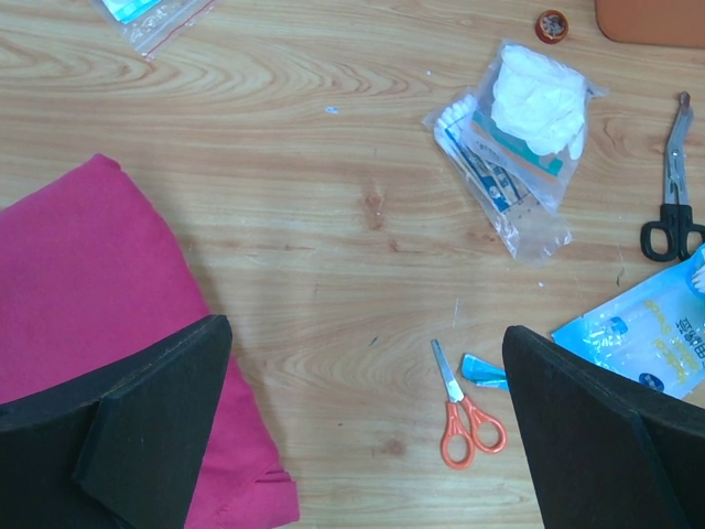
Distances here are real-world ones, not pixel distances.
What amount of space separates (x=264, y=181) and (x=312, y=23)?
12.9 centimetres

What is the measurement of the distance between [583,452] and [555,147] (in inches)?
12.56

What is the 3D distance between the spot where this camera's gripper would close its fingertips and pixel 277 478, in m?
0.176

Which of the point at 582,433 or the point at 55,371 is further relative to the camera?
the point at 55,371

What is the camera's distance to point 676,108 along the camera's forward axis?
39.0cm

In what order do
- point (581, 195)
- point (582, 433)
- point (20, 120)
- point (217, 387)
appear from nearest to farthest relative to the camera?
point (582, 433), point (217, 387), point (20, 120), point (581, 195)

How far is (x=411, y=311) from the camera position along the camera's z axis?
343 mm

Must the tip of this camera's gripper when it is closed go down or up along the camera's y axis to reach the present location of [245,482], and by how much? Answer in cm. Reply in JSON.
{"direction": "down", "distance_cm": 10.3}

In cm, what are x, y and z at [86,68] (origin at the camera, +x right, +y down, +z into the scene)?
(-18.7, -13.7, 33.8)

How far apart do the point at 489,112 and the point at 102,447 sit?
1.149 feet

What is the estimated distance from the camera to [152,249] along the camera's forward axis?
27.8 centimetres

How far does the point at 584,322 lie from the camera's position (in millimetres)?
353

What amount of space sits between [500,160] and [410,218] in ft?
0.256

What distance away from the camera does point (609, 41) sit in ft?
1.279

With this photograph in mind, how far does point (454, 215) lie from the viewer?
14.00 inches

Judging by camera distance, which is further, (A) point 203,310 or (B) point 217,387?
(A) point 203,310

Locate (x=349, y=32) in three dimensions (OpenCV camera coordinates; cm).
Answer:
(-0.2, -17.7, 36.4)

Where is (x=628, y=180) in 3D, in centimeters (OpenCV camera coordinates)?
(22.3, -6.8, 37.6)

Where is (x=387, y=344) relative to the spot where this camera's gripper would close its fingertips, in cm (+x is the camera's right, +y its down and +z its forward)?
(2.1, 3.7, 18.9)

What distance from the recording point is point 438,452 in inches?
13.10

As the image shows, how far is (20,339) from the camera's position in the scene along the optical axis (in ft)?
0.856

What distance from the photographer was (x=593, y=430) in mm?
87

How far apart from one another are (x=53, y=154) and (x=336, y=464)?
0.940ft

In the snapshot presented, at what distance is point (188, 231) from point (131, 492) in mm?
261

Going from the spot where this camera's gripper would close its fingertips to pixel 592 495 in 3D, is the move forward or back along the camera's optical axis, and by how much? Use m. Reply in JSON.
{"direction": "back", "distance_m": 0.061}

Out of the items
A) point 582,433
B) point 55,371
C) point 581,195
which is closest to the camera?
point 582,433

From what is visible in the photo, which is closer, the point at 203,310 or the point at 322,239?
the point at 203,310
